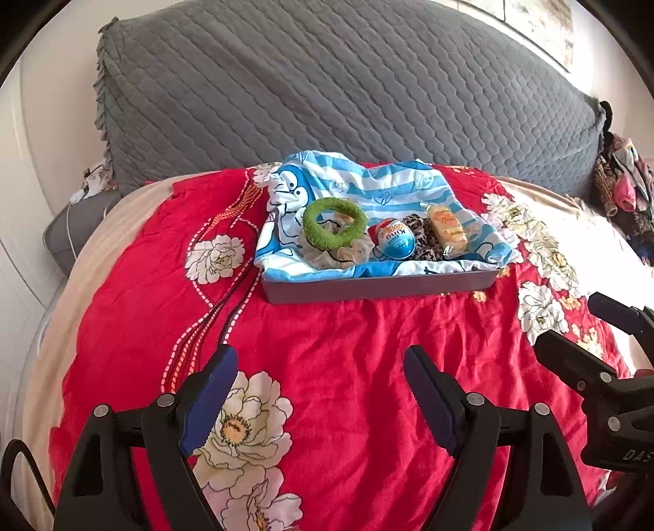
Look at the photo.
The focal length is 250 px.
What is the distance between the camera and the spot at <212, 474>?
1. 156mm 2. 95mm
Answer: 1. 156mm
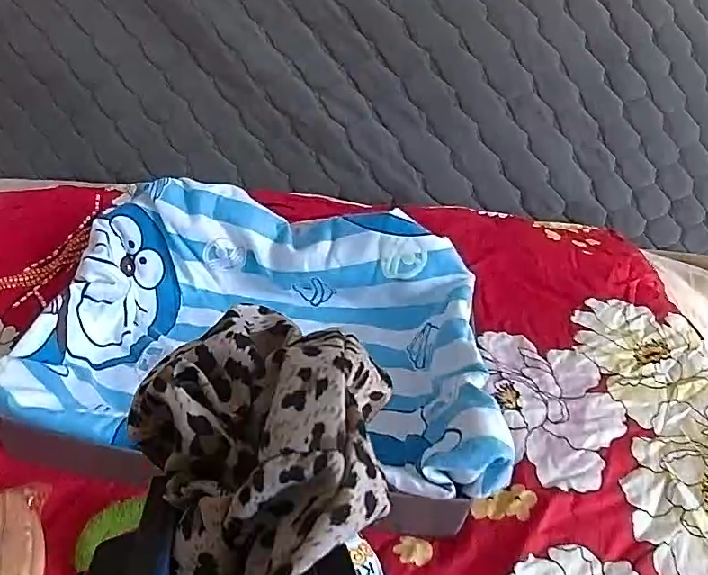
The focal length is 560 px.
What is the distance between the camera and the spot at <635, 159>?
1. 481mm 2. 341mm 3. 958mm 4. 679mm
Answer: 4. 679mm
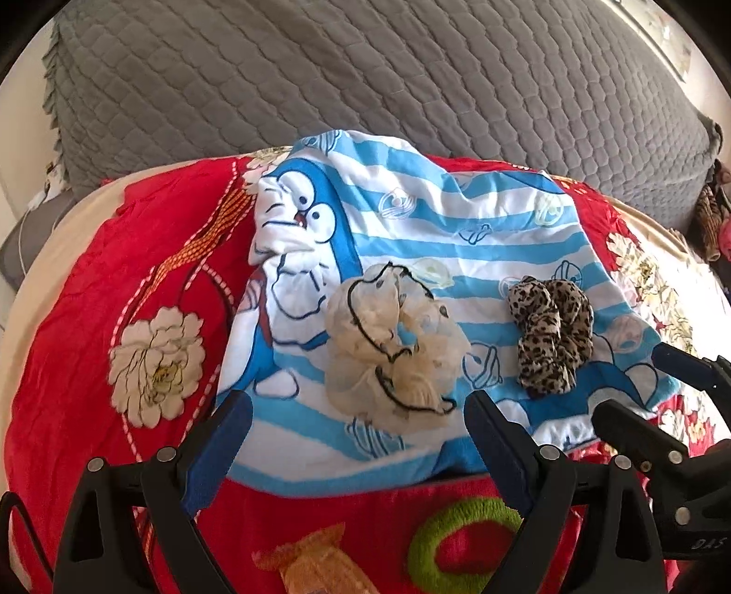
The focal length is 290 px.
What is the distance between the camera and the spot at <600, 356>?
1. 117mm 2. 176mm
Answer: 2. 176mm
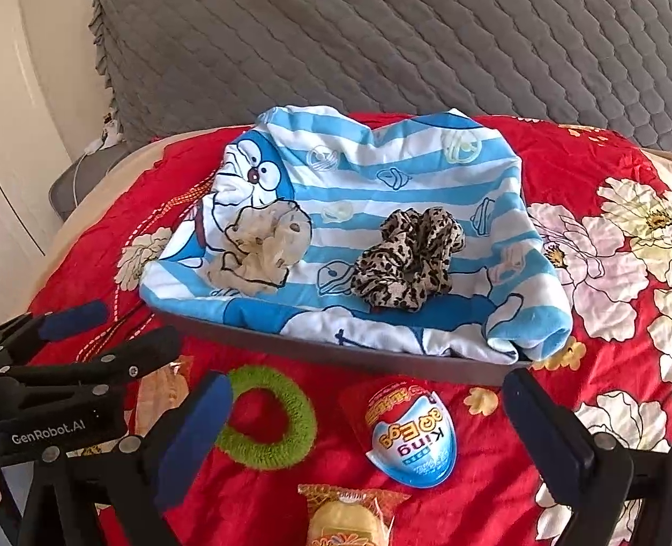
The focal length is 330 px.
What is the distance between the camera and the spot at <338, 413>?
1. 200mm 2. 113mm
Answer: 1. 200mm
